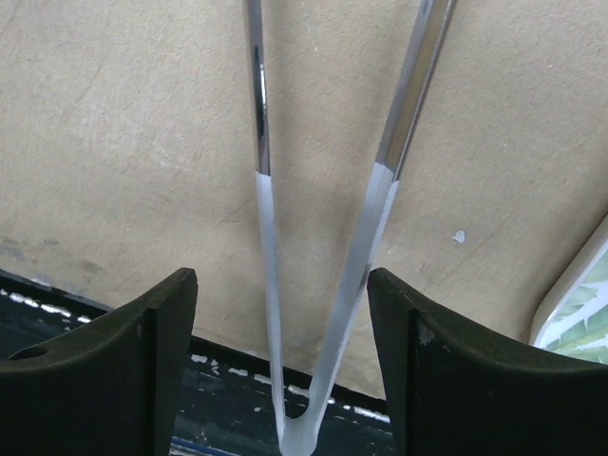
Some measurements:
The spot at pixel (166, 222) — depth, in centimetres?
Roughly 17.1 centimetres.
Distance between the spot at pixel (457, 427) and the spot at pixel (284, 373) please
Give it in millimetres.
I'd say 142 millimetres.
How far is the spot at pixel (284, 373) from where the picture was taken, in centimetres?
Depth: 20.6 centimetres.
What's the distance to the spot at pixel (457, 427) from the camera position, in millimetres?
The depth is 74 millimetres.
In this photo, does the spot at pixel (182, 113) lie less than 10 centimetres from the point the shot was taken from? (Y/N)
N
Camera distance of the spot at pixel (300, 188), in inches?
About 6.5 inches from the camera.
